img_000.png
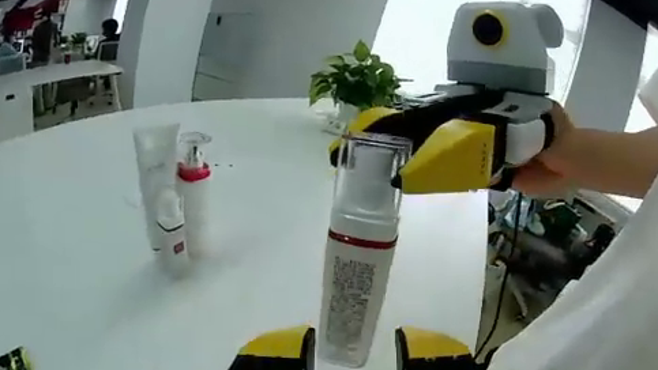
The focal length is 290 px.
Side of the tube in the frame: left.
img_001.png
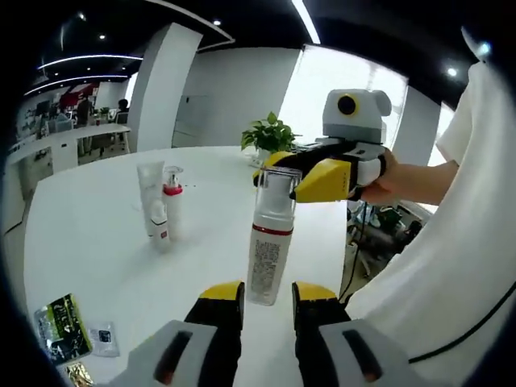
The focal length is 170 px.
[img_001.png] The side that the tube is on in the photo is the left.
